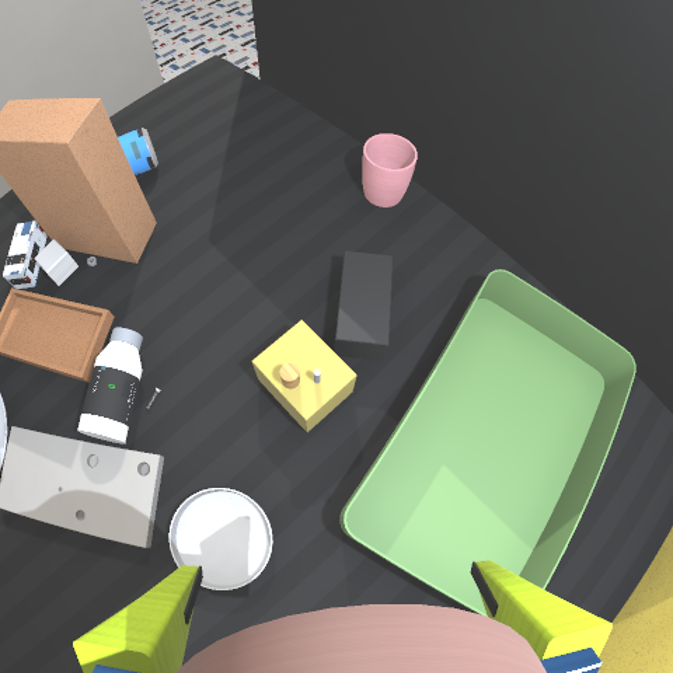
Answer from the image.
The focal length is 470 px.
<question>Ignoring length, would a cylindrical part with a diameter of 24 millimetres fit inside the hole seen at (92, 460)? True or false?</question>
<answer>false</answer>
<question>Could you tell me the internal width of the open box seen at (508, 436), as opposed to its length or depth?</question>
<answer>169 millimetres</answer>
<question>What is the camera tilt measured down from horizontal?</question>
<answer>67°</answer>
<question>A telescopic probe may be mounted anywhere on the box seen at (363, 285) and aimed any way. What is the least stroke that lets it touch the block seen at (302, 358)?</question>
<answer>11 millimetres</answer>
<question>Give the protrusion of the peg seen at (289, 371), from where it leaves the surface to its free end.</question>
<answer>21 millimetres</answer>
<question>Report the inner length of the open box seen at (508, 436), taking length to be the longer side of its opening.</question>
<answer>267 millimetres</answer>
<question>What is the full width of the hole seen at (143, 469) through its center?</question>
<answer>13 millimetres</answer>
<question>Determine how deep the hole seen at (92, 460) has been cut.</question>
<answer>5 millimetres</answer>
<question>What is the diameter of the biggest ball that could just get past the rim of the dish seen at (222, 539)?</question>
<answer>85 millimetres</answer>
